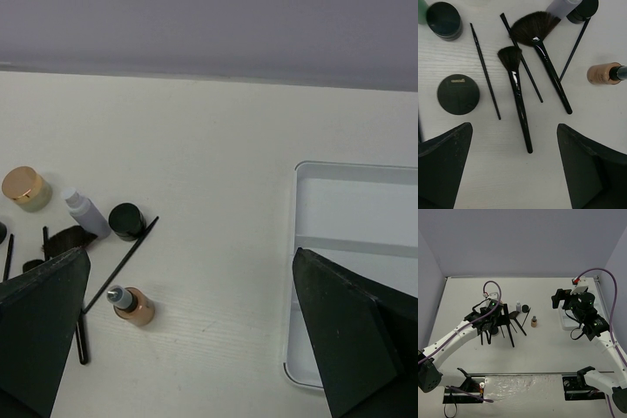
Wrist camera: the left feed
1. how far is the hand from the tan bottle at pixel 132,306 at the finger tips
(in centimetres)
24.6 cm
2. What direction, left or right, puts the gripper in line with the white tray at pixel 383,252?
Right
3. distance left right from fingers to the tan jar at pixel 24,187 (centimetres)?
Left by 23.8 cm
